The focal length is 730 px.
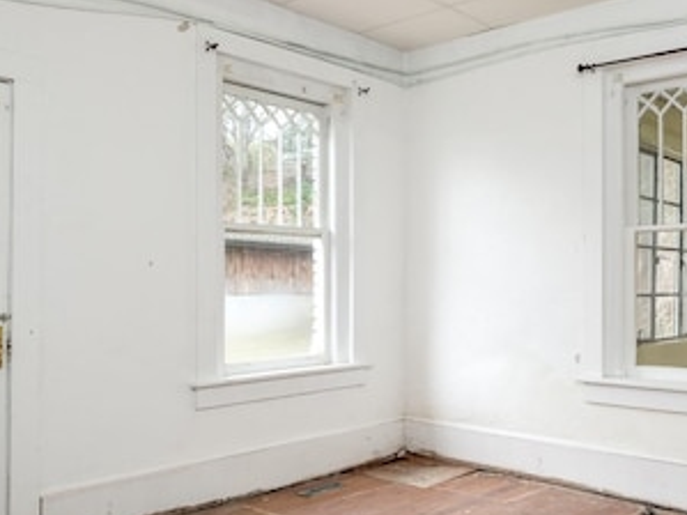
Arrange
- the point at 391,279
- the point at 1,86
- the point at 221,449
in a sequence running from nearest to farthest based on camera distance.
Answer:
the point at 1,86, the point at 221,449, the point at 391,279

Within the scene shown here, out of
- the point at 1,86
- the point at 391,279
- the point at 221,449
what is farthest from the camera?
the point at 391,279

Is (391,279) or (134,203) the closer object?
(134,203)

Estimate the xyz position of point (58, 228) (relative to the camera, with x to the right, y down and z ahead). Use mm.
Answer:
(-1271, -121, 3595)

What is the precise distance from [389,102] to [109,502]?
3.00 m

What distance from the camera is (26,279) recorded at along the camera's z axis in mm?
3485

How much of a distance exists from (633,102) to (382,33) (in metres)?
1.66

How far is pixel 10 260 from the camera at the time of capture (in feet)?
11.3

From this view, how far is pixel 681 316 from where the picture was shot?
15.0 feet

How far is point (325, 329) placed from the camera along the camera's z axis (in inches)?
190

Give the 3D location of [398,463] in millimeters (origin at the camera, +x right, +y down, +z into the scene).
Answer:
(382, 1371, 4800)

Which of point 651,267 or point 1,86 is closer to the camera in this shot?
point 1,86

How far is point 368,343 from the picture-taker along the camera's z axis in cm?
489

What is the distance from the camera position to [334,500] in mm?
4070

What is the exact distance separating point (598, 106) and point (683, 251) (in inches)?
48.5

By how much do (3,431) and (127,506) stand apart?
0.70 meters

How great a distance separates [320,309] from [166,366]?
120cm

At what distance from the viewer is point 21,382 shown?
3.46 meters

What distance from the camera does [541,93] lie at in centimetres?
436

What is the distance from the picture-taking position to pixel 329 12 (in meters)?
4.47

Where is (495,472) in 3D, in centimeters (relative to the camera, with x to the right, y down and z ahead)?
(96, 135, 444)

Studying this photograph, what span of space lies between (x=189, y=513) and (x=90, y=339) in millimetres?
1046

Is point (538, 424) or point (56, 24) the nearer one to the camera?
point (56, 24)
